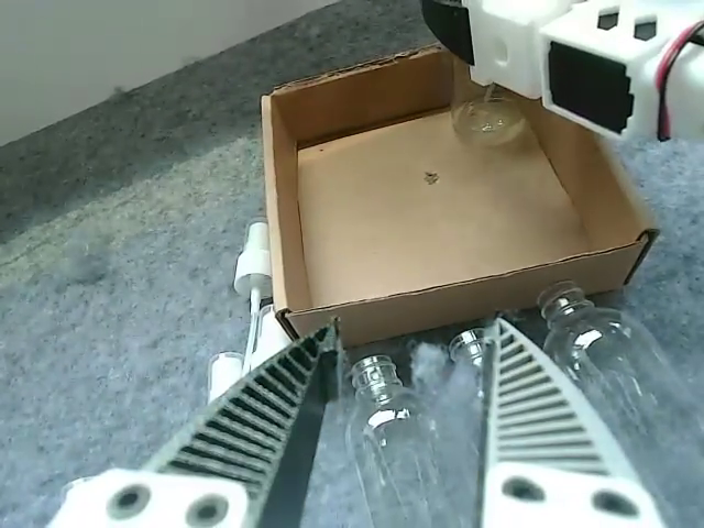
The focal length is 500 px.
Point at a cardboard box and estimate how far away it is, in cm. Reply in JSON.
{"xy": [407, 230], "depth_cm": 26.2}
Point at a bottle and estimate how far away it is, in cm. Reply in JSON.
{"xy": [392, 433], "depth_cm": 20.9}
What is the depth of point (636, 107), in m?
0.140
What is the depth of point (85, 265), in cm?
30.1
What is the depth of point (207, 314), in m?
0.263
